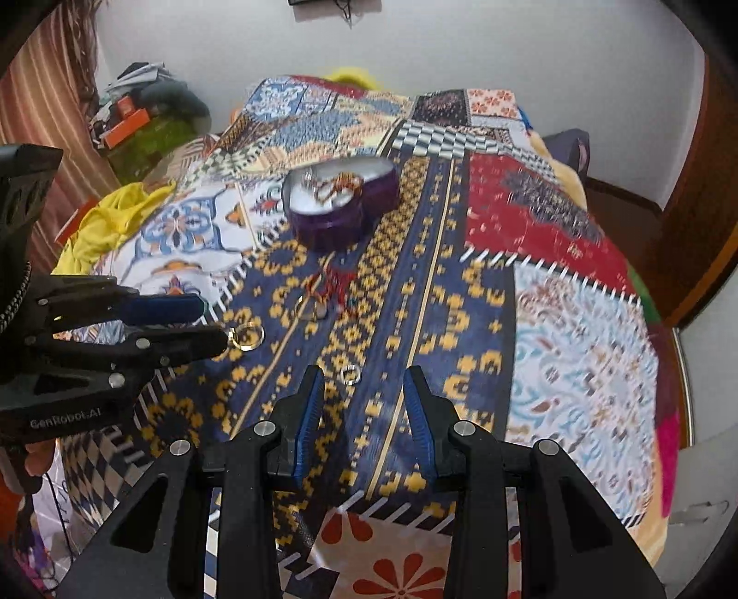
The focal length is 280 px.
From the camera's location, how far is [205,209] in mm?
245

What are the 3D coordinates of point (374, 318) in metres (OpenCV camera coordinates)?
(0.008, 0.007, 0.158)

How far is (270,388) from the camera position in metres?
0.138

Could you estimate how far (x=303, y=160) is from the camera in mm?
286

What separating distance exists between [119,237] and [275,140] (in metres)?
0.456

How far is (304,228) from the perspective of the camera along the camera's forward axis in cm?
18.9

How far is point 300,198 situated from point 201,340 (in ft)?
0.435

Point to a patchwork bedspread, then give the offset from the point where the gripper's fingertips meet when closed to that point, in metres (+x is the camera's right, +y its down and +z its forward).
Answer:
[575,331], offset (0.120, -0.022, -0.004)

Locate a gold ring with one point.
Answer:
(246,336)

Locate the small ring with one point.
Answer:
(350,375)

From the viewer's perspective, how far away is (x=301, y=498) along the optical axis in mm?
99

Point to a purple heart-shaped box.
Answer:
(341,203)

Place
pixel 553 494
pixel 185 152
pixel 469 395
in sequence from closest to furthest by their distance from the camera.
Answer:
pixel 553 494
pixel 469 395
pixel 185 152

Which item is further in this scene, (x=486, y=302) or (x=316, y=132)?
(x=316, y=132)

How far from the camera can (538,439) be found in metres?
0.100

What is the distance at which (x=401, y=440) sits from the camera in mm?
115

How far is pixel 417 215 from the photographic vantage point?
21.0 cm

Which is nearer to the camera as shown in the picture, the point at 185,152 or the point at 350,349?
the point at 350,349

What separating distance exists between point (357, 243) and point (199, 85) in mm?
1782

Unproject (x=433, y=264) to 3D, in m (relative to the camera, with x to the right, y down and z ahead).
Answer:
(0.046, -0.025, 0.172)

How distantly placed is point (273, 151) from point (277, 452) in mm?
352
